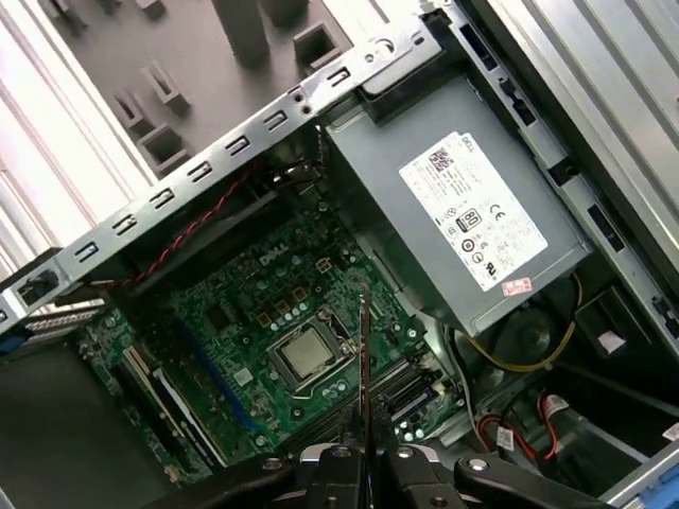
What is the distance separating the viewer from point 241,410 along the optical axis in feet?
1.130

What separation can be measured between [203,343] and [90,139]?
0.207 m

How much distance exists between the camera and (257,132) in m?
0.202

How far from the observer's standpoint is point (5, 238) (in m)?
0.366

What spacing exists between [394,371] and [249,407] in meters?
0.126

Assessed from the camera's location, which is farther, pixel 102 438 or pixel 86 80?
pixel 86 80

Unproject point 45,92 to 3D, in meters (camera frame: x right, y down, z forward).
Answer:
(-0.262, -0.148, 0.368)

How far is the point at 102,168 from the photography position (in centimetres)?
36.9

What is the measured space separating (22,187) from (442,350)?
0.396 metres

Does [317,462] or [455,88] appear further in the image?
[455,88]

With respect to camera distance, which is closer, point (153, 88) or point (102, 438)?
point (102, 438)

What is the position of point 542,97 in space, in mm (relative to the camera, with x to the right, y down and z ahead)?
(101, -81, 207)

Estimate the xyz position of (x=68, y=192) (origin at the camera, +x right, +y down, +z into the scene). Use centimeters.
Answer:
(-24.0, -5.9, 36.8)

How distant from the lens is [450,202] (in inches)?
8.60

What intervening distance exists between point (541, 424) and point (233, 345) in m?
0.276

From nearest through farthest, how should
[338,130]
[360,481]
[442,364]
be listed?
[360,481]
[338,130]
[442,364]

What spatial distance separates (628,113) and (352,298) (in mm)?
305

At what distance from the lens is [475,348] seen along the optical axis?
0.334 m

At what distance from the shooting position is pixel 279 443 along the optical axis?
1.156 feet

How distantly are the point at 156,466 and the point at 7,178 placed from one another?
0.282 meters

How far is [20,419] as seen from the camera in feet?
0.833

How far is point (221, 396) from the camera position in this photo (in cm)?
32.9

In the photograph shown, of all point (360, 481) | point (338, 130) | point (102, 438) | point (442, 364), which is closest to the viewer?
point (360, 481)
